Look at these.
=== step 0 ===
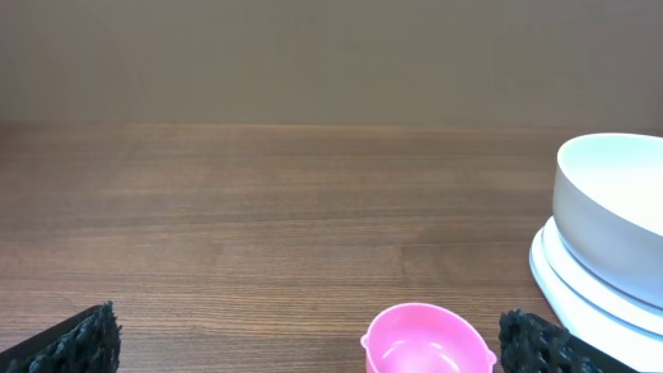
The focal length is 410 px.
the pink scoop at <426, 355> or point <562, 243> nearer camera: pink scoop at <426, 355>
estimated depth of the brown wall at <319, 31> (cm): 54.9
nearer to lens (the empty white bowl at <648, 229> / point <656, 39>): empty white bowl at <648, 229>
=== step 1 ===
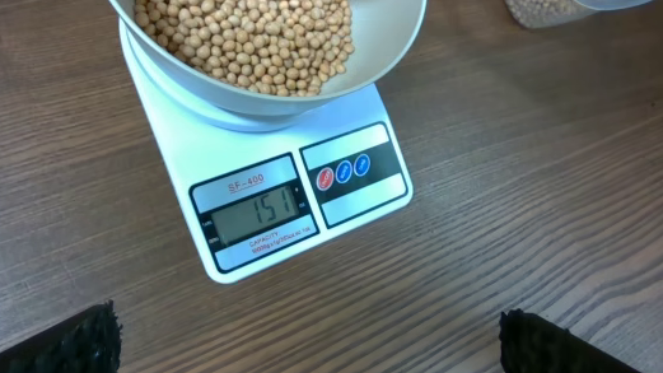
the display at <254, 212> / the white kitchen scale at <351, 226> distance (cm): 6.7
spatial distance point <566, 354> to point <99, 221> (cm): 24.2
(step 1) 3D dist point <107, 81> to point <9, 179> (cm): 8.0
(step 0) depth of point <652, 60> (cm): 58.3
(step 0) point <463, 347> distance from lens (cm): 26.4
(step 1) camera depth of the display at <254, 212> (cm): 25.2
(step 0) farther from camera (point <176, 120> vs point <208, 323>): point <176, 120>
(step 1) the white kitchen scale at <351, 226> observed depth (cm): 27.8
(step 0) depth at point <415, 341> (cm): 27.5
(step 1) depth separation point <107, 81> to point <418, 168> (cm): 6.5
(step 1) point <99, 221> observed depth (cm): 23.9
